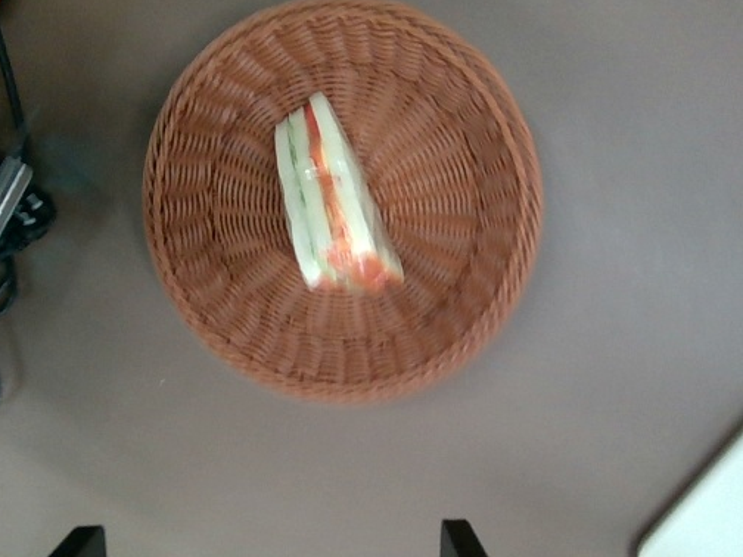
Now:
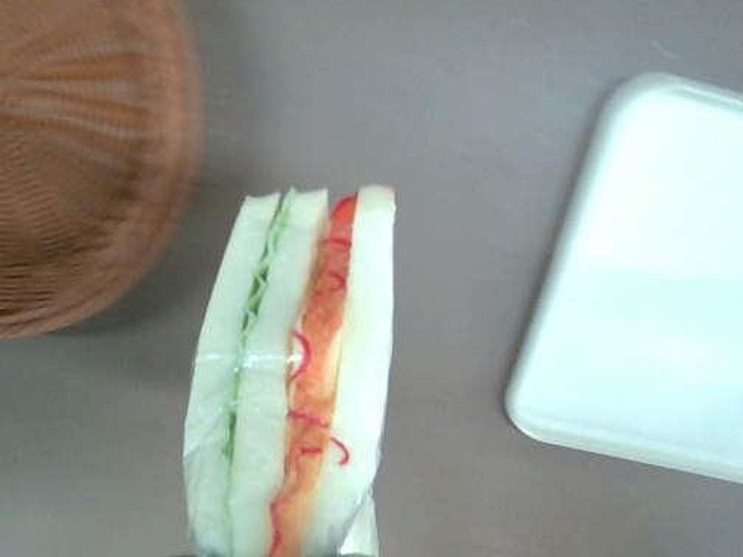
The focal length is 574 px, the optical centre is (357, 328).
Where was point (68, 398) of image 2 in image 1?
[293, 442]
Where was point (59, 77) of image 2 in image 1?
[406, 220]
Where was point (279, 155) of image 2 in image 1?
[541, 321]
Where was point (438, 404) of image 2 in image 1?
[582, 536]
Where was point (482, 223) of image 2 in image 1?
[673, 416]
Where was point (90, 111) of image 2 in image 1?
[418, 250]
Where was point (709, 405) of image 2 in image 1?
out of view
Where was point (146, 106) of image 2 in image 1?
[463, 261]
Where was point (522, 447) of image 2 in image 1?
out of view
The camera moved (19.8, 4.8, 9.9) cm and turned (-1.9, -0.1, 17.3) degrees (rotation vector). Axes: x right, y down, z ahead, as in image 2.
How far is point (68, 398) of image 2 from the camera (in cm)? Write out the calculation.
Same point in image 1: (293, 442)
Lens distortion: small
With the camera's turn undone = (293, 442) rotated by (1.9, 0.1, -17.3) degrees = (328, 436)
Shift in x = 328 − 68 = 260 px
Pixels from centre = 328 − 357 = -29 px
Depth = (focal length × move right − pixels from centre × move ahead) ÷ shift = (574 × 19.8 − (-29) × 9.9) ÷ 260 = (11365.2 − (-287.1)) ÷ 260 = 11652.3 ÷ 260 = 44.8 cm
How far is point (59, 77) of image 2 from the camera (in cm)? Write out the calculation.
Same point in image 1: (406, 220)
Lens distortion: small
With the camera's turn undone = (406, 220) rotated by (1.9, 0.1, -17.3) degrees = (370, 190)
Shift in x = 370 − 59 = 311 px
Pixels from centre = 370 − 357 = 13 px
Depth = (focal length × move right − pixels from centre × move ahead) ÷ shift = (574 × 19.8 − 13 × 9.9) ÷ 311 = (11365.2 − 128.7) ÷ 311 = 11236.5 ÷ 311 = 36.1 cm
